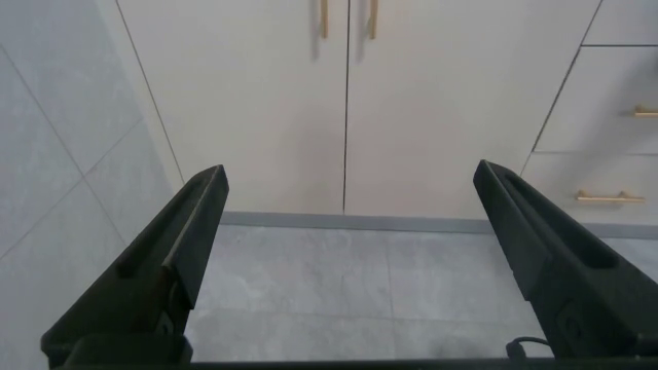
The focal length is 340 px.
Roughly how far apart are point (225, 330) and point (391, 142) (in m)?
0.559

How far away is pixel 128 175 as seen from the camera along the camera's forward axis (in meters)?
0.648

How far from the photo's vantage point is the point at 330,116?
26.79 inches

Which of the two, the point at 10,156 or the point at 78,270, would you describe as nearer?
the point at 10,156

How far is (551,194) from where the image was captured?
0.809m

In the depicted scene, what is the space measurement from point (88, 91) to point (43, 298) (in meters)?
0.327

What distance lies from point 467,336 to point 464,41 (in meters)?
0.613

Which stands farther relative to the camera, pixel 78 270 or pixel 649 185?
pixel 649 185

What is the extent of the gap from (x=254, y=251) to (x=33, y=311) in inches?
20.15

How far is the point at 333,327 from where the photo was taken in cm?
75.0

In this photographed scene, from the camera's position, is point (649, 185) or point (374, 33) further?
point (649, 185)

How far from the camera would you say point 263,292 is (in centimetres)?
81.9

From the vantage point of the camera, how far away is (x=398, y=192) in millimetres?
820

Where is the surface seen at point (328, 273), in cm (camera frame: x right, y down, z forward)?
(0.0, 21.8, 86.4)

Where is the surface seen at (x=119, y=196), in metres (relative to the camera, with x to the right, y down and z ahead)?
(-0.400, 0.012, 0.627)

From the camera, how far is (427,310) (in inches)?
30.76

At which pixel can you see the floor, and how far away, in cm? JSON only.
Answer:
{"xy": [308, 298], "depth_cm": 80.7}

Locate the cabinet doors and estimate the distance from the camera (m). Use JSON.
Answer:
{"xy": [257, 94], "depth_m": 0.651}

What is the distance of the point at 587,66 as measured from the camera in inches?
23.18
